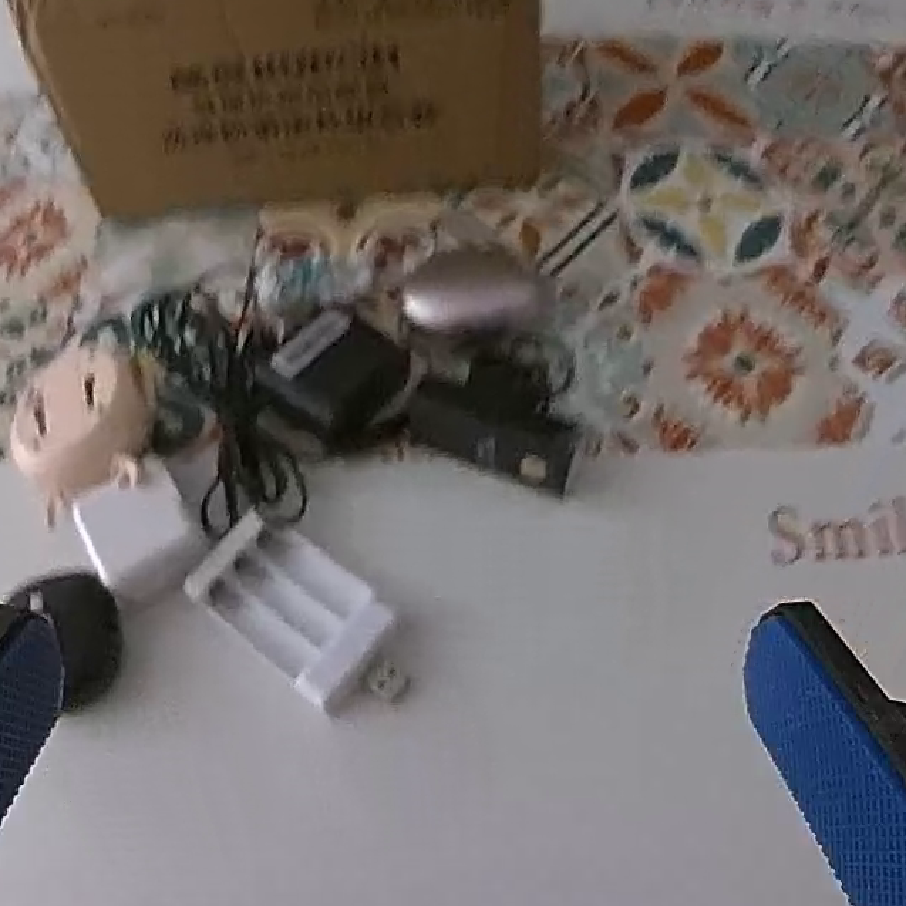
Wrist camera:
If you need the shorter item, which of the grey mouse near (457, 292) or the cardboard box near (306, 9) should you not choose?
The cardboard box
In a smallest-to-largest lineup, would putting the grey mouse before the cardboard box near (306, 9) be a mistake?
No
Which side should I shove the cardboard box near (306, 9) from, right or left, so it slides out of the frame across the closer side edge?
Right
